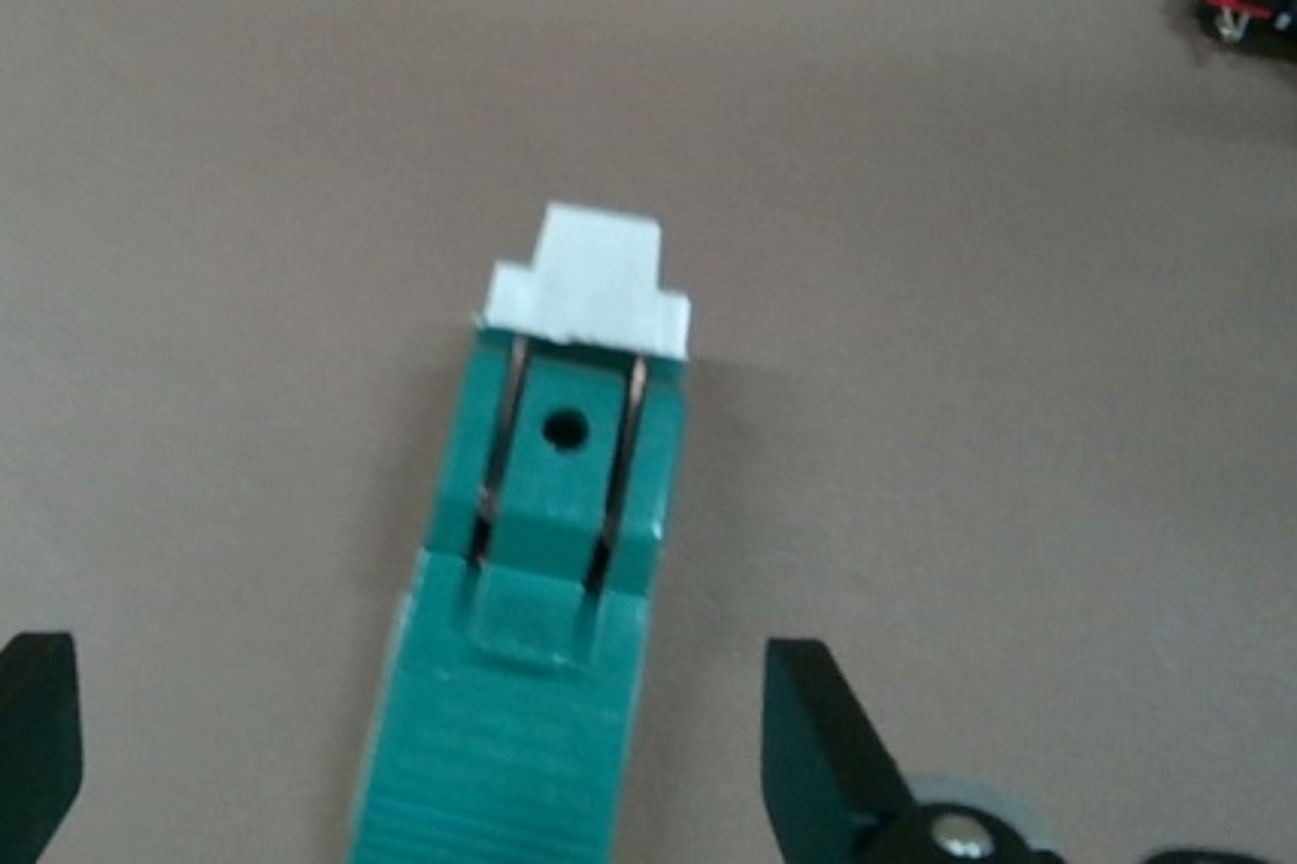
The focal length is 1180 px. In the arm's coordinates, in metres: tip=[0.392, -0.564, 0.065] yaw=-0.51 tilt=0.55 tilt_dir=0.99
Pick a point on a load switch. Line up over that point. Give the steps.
Load switch: pixel (540, 674)
Spot straight below the gripper: (426, 732)
Offset right in the image ≈ 0.020 m
Offset up in the image ≈ 0.009 m
Image right, in the arm's axes = (cos(yaw), sin(yaw)) = (cos(-0.51), sin(-0.51)) = (0.873, -0.488)
Image up, in the arm's axes = (-sin(yaw), cos(yaw)) = (0.488, 0.873)
Move = offset right · image right + offset up · image up = 0.020 · (0.873, -0.488) + 0.009 · (0.488, 0.873) = (0.022, -0.002) m
Goal = tip + move = (0.392, -0.564) + (0.022, -0.002) = (0.414, -0.566) m
Distance to move = √(0.022² + (-0.002)²) = 0.022 m
Lined up before the move (within 0.02 m)? 0.022 ≥ 0.02, so no
